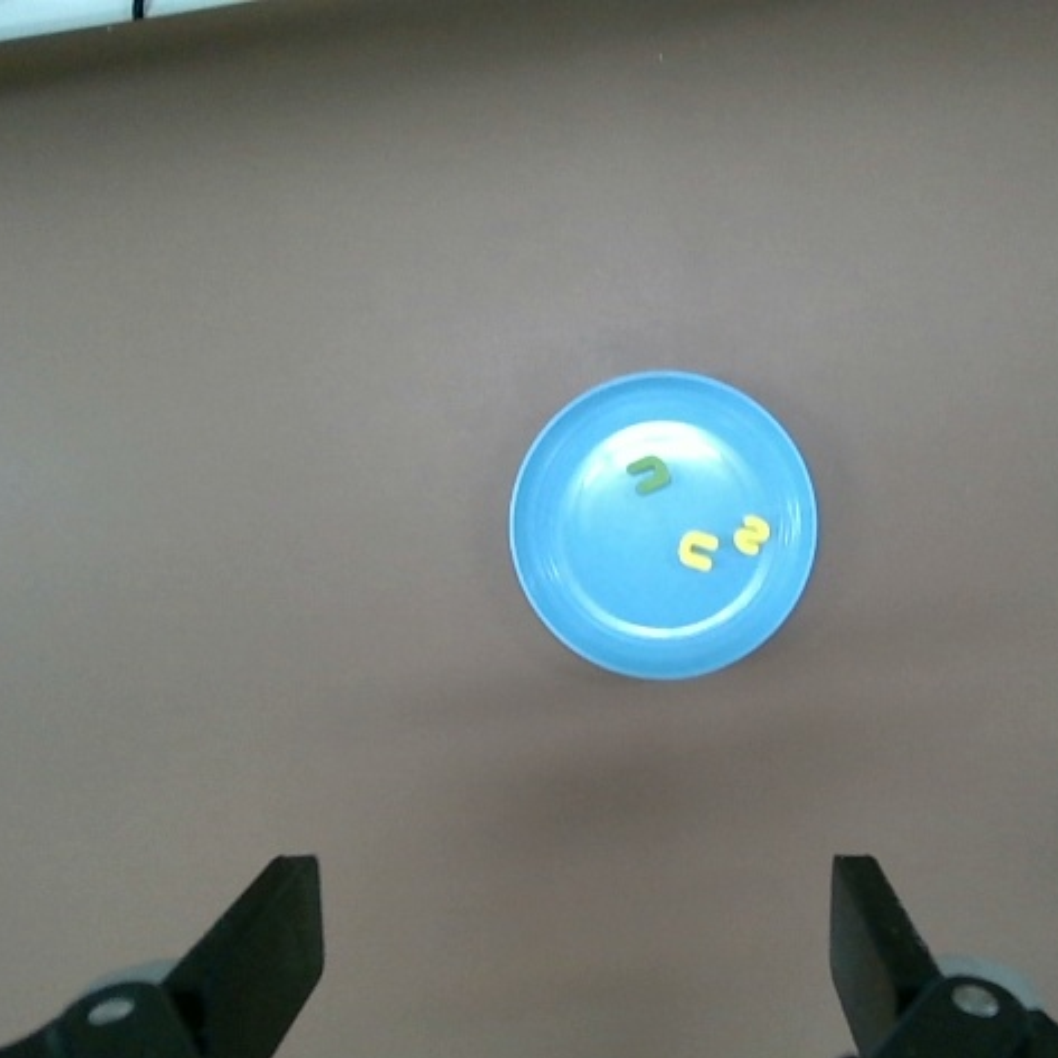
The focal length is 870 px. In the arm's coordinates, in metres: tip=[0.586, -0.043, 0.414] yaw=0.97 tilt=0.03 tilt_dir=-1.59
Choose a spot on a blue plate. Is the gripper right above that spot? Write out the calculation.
Blue plate: at (663, 497)
Where the gripper would land: (633, 576)
Offset right in the image ≈ 0.020 m
Offset up in the image ≈ 0.052 m
Image right, in the arm's axes = (cos(yaw), sin(yaw)) = (cos(0.97), sin(0.97)) = (0.565, 0.825)
Image up, in the arm's axes = (-sin(yaw), cos(yaw)) = (-0.825, 0.565)
Move = offset right · image right + offset up · image up = 0.020 · (0.565, 0.825) + 0.052 · (-0.825, 0.565) = (-0.032, 0.046) m
New position = tip + move = (0.586, -0.043) + (-0.032, 0.046) = (0.554, 0.003) m
Distance to move = √((-0.032)² + 0.046²) = 0.056 m
Lined up (within 0.02 m)? 0.056 ≥ 0.02, so no
